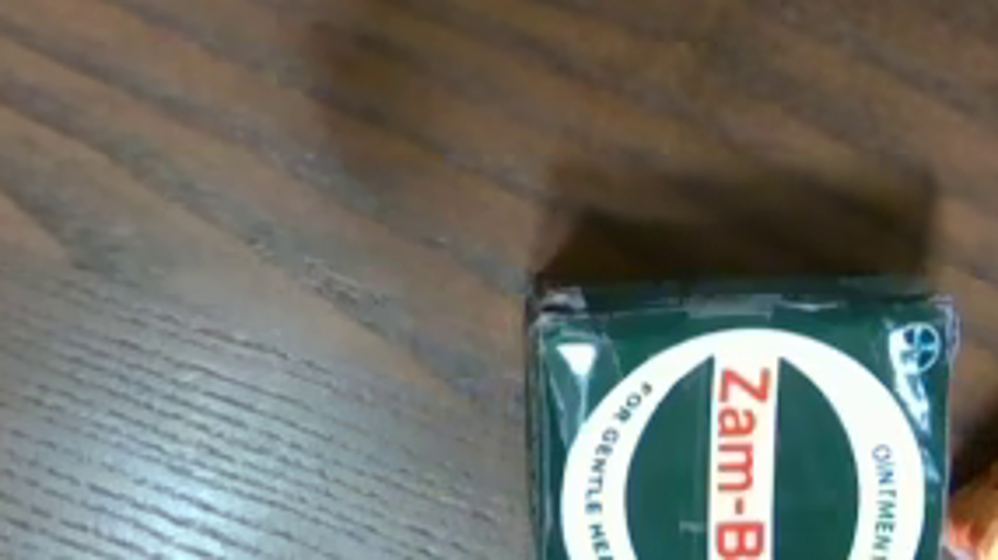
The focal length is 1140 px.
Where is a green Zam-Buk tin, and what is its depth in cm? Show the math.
Position in the image: (733, 404)
Edge pixels: (534, 479), (943, 479)
Apparent size = 943 - 534 = 409 px
Actual size ≈ 6.2 cm
Distance = focal length * actual size / apparent size = 1140 * 6.2 / 409 = 17.3 cm
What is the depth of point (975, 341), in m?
0.19
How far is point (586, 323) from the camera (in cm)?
17.2
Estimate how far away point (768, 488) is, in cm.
17.4
